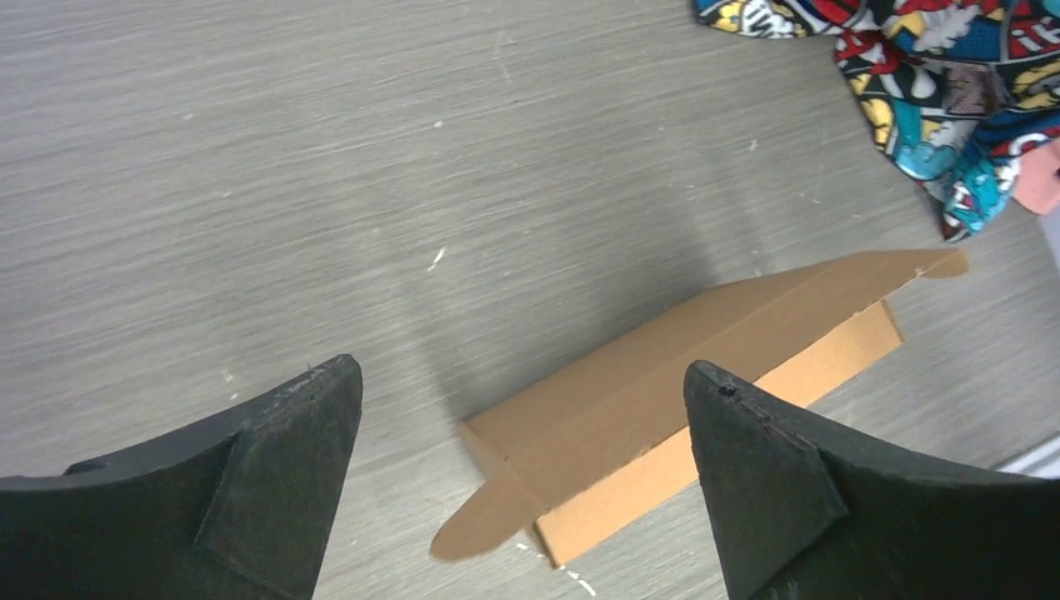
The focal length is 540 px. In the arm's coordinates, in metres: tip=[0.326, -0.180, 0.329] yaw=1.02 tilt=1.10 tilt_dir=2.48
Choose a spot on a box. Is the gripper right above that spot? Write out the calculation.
Box: pixel (579, 446)
Spot straight below the gripper: (443, 402)
Gap right in the image ≈ 0.050 m
Gap up in the image ≈ -0.027 m
Image right, in the arm's axes = (cos(yaw), sin(yaw)) = (cos(1.02), sin(1.02)) = (0.523, 0.852)
Image up, in the arm's axes = (-sin(yaw), cos(yaw)) = (-0.852, 0.523)
Move = gap right × image right + gap up × image up = 0.050 × (0.523, 0.852) + (-0.027) × (-0.852, 0.523) = (0.049, 0.028) m
Goal = tip + move = (0.326, -0.180) + (0.049, 0.028) = (0.375, -0.152) m
Distance to move = √(0.049² + 0.028²) = 0.056 m
Lined up (within 0.02 m)? 0.056 ≥ 0.02, so no
